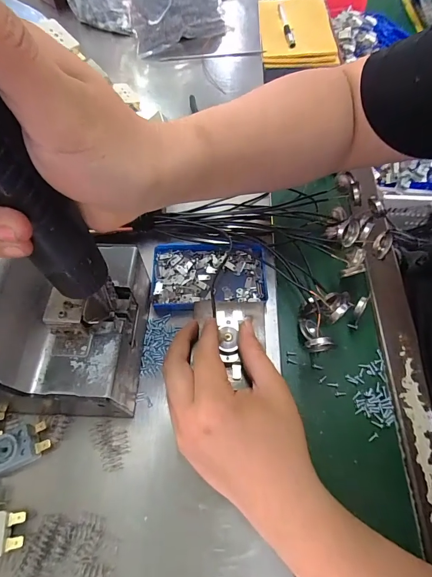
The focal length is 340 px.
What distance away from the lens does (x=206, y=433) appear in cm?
21.8

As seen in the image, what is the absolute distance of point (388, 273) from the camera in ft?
1.191

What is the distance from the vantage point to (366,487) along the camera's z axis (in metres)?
0.286

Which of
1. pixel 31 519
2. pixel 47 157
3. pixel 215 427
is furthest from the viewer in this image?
pixel 31 519

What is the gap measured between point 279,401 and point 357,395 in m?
0.113

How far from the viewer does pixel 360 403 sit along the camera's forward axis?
31.6 cm

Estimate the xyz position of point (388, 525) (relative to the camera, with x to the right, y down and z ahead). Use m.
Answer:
(0.135, 0.186, 0.276)

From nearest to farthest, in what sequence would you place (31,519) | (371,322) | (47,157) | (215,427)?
1. (47,157)
2. (215,427)
3. (31,519)
4. (371,322)

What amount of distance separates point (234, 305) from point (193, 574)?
198 mm

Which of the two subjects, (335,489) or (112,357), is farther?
(335,489)

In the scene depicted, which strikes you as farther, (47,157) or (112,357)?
(112,357)

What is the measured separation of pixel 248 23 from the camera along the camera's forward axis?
0.611m

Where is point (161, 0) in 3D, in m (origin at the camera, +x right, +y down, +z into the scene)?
(-0.091, -0.480, 0.537)

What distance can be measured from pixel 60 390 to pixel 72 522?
11.0cm

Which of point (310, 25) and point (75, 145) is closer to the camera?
point (75, 145)

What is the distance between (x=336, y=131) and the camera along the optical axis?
0.956 ft

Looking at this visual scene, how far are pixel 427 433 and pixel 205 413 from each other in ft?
0.697

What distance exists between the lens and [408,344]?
0.338 meters

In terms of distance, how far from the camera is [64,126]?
0.118m

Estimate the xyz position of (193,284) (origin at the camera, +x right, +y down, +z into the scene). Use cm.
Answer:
(-2.3, -0.5, 34.1)

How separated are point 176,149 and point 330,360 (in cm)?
25.2

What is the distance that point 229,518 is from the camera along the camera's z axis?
0.833ft

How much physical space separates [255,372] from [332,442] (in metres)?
0.110
